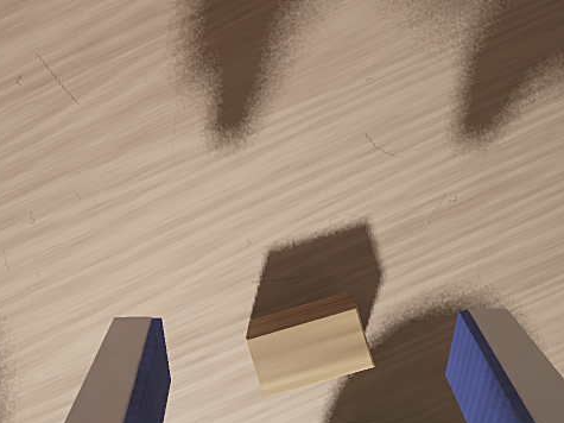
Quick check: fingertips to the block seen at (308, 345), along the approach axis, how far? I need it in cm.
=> The block seen at (308, 345): 2.6cm.
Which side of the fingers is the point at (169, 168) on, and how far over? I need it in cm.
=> Should be 4.0cm left.
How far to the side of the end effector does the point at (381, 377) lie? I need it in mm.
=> Best guess: 31mm right.
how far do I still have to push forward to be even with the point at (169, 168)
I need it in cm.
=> Approx. 7.3cm.
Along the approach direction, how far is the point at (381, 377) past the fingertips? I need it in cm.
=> About 3.8cm, forward only.
